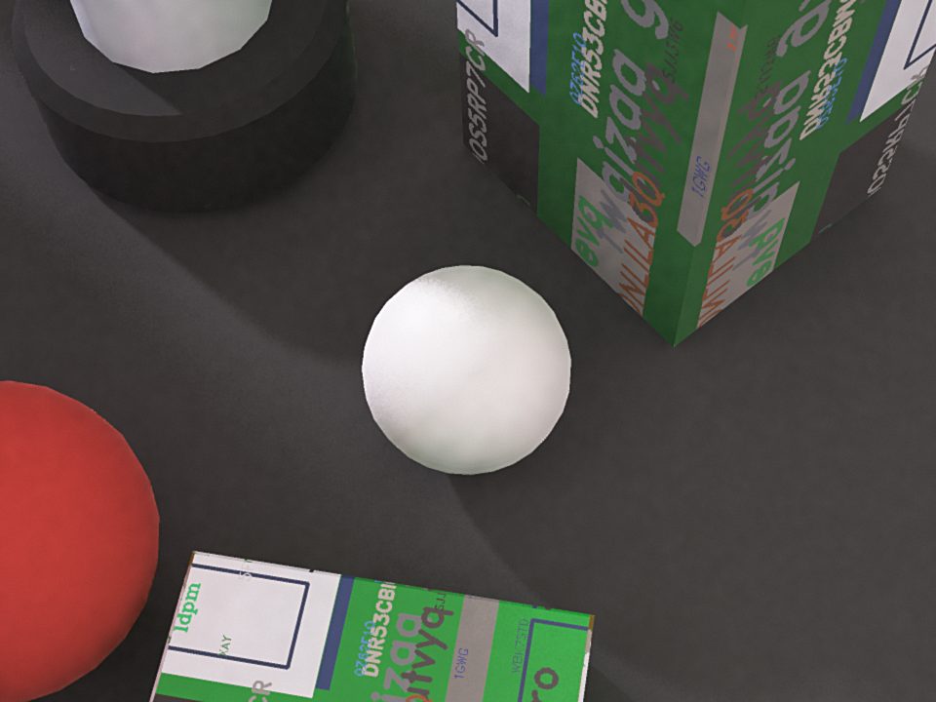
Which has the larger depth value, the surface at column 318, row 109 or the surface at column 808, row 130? the surface at column 318, row 109
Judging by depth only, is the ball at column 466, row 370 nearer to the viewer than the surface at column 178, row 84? yes
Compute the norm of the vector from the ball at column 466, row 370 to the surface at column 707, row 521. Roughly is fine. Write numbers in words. seven centimetres
